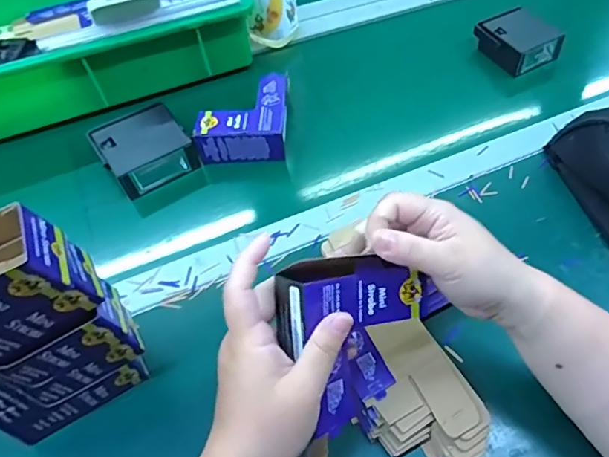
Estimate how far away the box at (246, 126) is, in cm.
60.0
